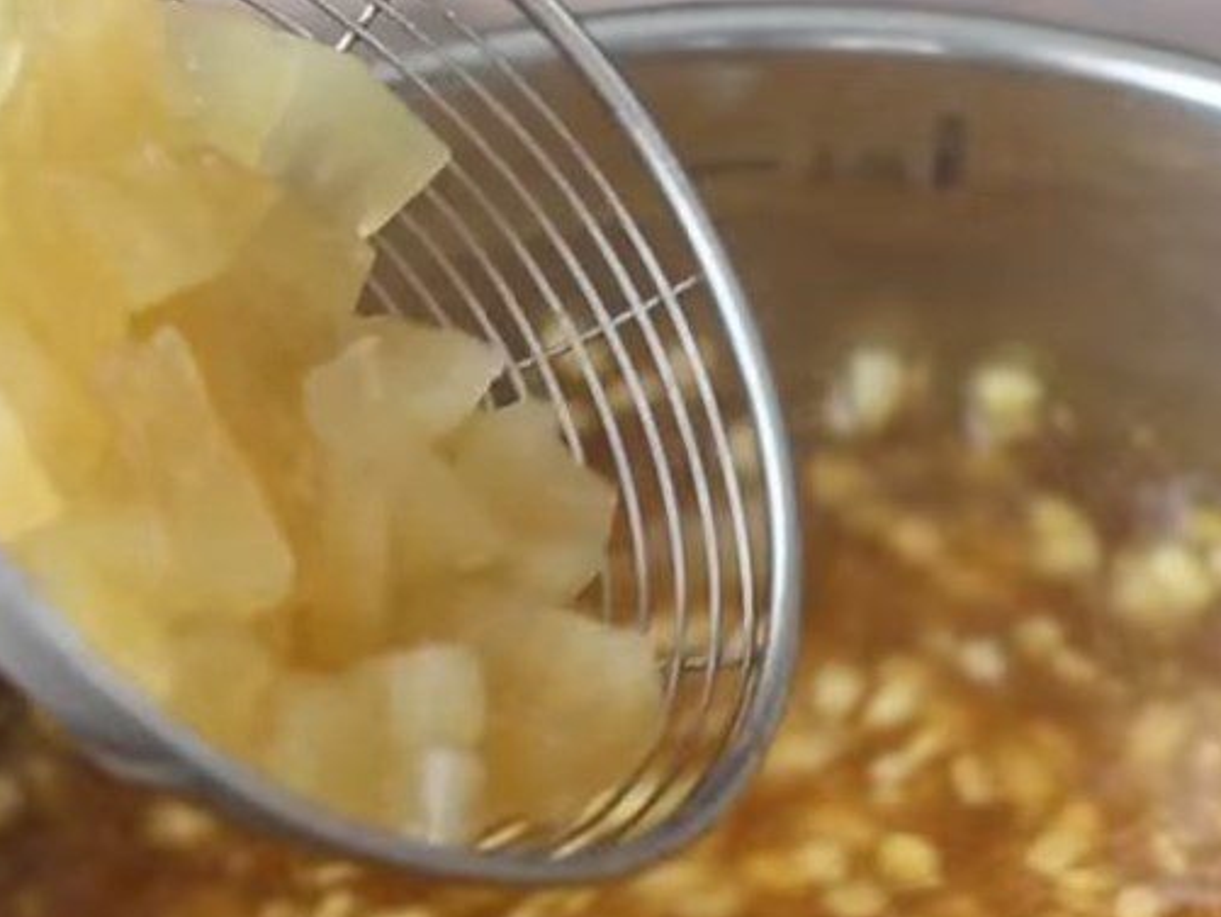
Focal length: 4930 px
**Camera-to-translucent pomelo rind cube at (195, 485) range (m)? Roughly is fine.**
The distance between the lens and the translucent pomelo rind cube at (195, 485) is 0.44 m.

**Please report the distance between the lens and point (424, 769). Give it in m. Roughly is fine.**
Point (424, 769) sits 0.45 m from the camera.

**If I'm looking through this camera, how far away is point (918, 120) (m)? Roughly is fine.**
Point (918, 120) appears at a camera distance of 0.50 m.

